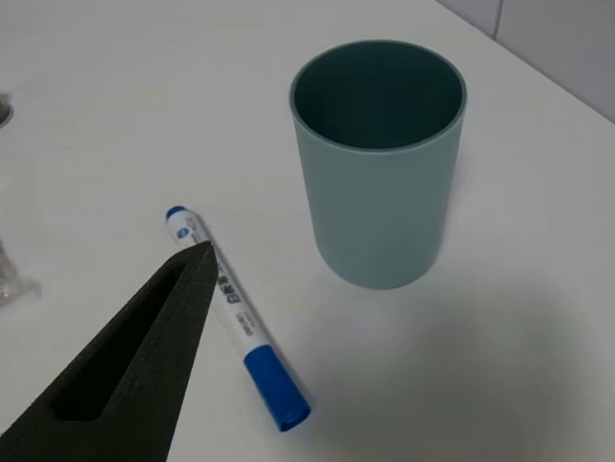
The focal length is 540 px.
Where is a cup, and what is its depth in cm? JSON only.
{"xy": [377, 163], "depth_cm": 20.9}
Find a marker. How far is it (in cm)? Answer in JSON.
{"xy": [238, 320], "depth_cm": 26.6}
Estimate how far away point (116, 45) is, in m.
0.422
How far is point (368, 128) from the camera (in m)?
0.284
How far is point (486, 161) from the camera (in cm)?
35.1
